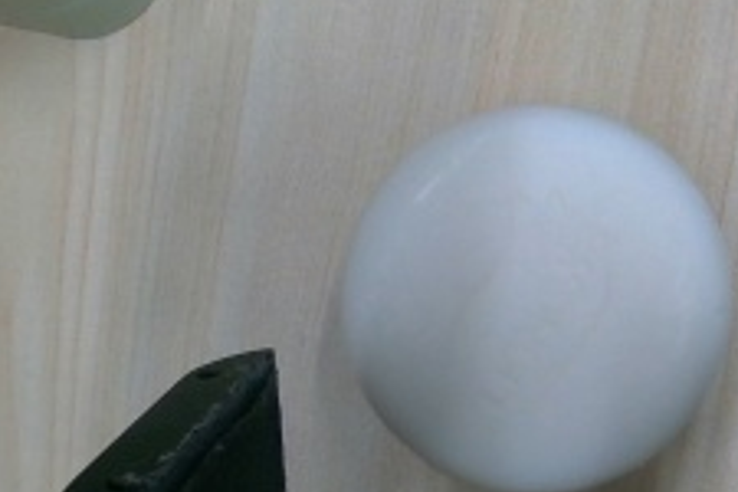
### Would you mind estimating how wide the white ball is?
6.2 cm

